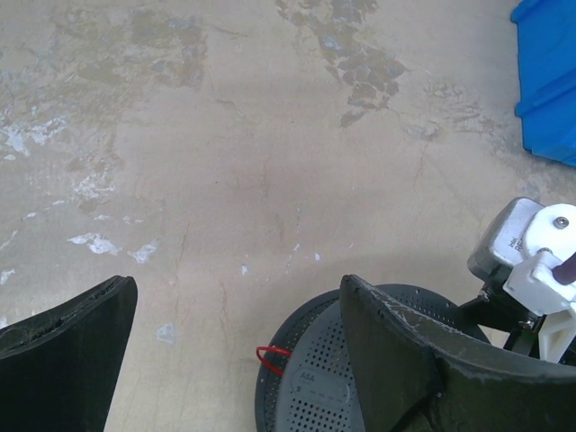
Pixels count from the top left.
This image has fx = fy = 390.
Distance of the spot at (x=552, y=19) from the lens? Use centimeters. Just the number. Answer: 47.3
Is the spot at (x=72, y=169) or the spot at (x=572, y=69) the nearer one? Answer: spot at (x=72, y=169)
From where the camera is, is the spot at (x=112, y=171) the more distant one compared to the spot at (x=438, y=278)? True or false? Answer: false
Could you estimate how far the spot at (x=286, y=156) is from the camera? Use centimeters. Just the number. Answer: 38.3
